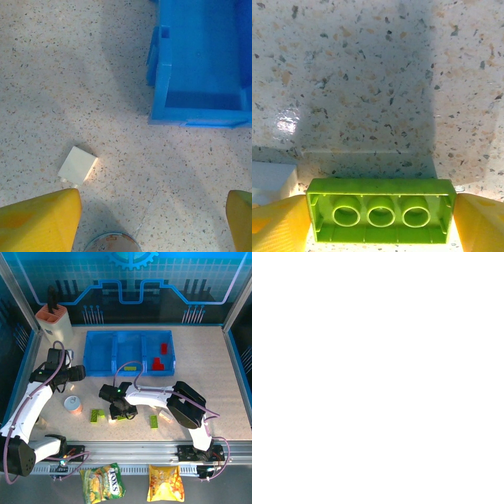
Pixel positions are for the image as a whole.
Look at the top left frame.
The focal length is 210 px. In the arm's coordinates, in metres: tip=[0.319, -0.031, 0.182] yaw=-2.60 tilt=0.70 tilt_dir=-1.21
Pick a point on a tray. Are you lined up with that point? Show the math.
Tray: pixel (163, 79)
Going straight down, the gripper lands at: (133, 181)
Offset right in the picture ≈ 0.021 m
Offset up in the picture ≈ 0.096 m
Picture right, in the arm's axes = (cos(yaw), sin(yaw)) = (cos(-2.60), sin(-2.60)) = (-0.857, -0.516)
Picture up, in the arm's axes = (-sin(yaw), cos(yaw)) = (0.516, -0.857)
Move = offset right × picture right + offset up × picture up = 0.021 × (-0.857, -0.516) + 0.096 × (0.516, -0.857) = (0.032, -0.093) m
Goal = tip + move = (0.319, -0.031) + (0.032, -0.093) = (0.351, -0.124) m
Length of the move = √(0.032² + (-0.093)²) = 0.098 m
Lined up (within 0.02 m)? 0.098 ≥ 0.02, so no
